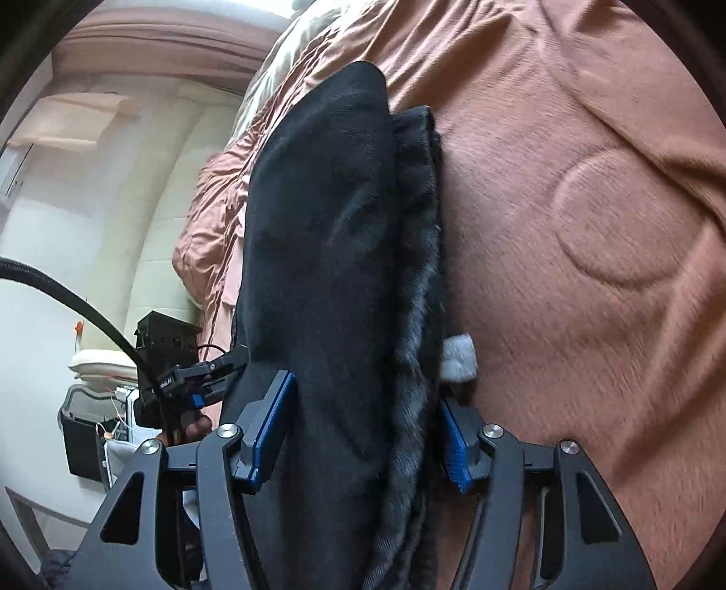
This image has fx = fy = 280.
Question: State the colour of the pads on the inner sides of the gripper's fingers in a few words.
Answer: Blue

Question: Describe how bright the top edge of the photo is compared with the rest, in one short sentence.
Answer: A small area along the top edge is very bright and washed out compared with the rest.

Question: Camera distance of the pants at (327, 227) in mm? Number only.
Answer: 119

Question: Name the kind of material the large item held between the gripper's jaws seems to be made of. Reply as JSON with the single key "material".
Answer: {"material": "fabric"}

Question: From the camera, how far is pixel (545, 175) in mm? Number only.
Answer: 100

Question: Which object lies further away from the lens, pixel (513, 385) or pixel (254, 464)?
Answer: pixel (513, 385)

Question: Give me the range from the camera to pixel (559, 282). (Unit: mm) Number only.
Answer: 87

